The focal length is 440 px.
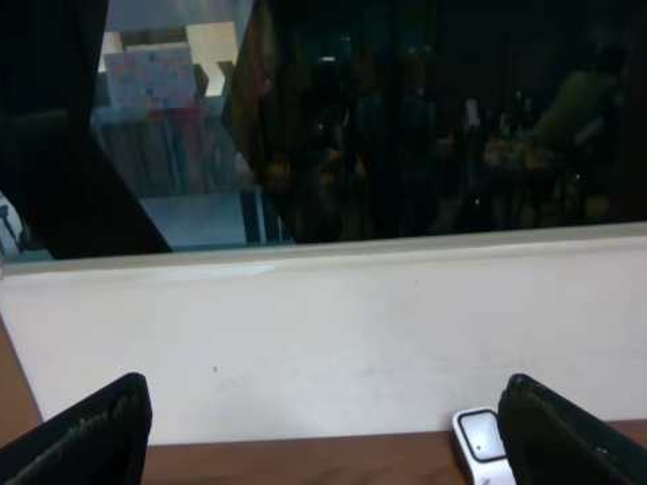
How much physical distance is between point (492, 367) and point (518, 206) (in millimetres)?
287

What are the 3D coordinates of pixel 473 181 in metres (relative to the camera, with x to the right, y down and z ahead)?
(0.241, -0.098, 0.702)

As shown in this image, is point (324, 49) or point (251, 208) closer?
point (324, 49)

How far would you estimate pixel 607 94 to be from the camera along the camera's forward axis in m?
0.654

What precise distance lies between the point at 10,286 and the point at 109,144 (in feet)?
0.999

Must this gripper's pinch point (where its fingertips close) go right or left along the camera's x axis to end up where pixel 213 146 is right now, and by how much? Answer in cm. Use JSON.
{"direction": "left", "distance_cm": 16.9}

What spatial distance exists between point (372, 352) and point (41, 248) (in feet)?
1.958

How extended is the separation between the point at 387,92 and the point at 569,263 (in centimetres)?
40.3

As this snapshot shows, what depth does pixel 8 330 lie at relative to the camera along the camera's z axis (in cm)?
75.9

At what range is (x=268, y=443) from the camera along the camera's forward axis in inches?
32.51

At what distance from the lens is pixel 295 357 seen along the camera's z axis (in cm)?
76.8

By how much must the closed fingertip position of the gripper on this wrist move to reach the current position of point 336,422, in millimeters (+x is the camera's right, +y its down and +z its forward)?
(25, 304, 725)

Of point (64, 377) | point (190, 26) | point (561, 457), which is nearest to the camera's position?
point (561, 457)

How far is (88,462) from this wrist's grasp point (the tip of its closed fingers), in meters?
0.045

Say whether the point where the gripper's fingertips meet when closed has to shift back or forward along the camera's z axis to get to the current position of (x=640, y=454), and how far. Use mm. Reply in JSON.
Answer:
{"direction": "back", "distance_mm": 34}

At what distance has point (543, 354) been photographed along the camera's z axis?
769 millimetres

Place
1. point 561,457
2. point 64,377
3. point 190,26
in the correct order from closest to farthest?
1. point 561,457
2. point 190,26
3. point 64,377

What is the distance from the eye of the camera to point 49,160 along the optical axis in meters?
0.685

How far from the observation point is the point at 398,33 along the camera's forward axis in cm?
62.0

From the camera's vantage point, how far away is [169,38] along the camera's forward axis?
0.621 metres

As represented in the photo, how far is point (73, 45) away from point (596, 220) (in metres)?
0.861

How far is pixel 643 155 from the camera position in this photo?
68.9 cm

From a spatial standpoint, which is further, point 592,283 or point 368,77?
point 592,283

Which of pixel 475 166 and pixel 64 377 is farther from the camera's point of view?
pixel 64 377

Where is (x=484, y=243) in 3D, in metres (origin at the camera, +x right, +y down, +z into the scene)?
(0.262, 0.001, 0.712)

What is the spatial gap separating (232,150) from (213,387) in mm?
428

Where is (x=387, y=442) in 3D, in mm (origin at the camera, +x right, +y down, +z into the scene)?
(119, 372, 811)
